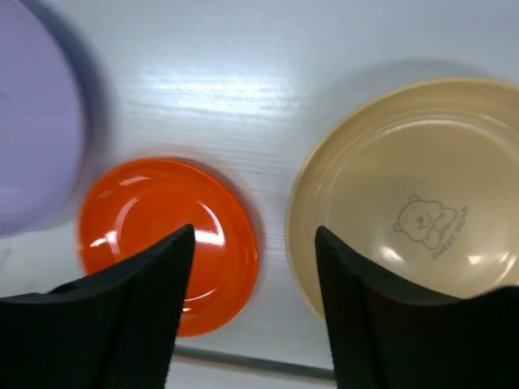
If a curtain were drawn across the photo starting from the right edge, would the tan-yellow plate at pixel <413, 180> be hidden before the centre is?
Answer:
Yes.
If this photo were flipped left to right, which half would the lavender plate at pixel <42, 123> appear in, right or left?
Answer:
Right.
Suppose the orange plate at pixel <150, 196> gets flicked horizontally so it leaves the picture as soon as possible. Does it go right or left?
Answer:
Left.
